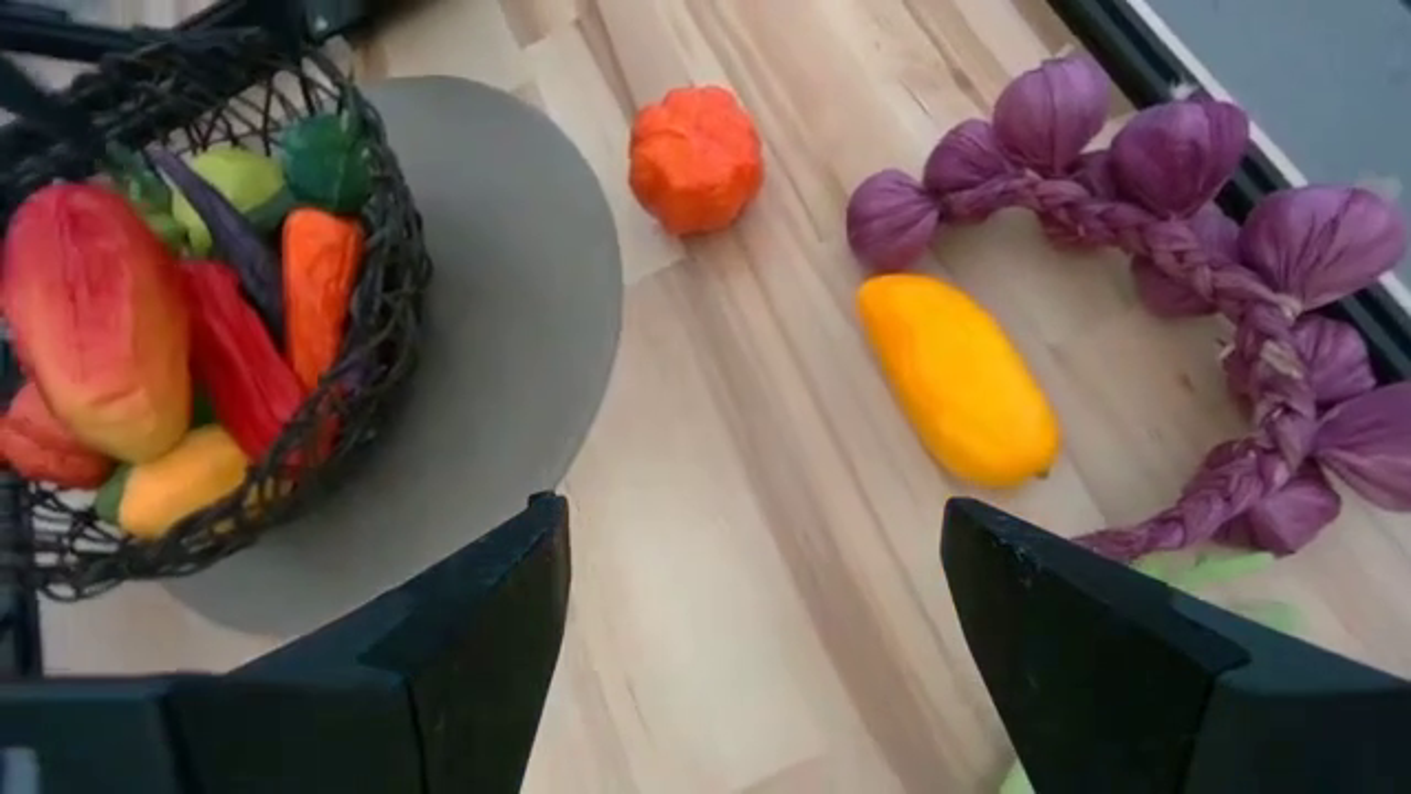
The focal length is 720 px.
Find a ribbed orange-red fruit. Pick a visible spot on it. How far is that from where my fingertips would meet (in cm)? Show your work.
Where the fingertips would meet: at (766, 523), depth ≈ 10.9 cm
Ribbed orange-red fruit: at (695, 162), depth ≈ 36.9 cm
Ahead = object depth - fingertip depth = 36.9 - 10.9 = 26.0 cm
Right of the fingertips ≈ -1.1 cm
Down from the fingertips ≈ -14.3 cm
Total distance = √(ahead² + right² + down²) = √(26.0² + (-1.1)² + (-14.3)²) = 29.7 cm
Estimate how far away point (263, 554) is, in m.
0.424
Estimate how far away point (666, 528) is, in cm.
37.6
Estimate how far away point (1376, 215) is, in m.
0.268
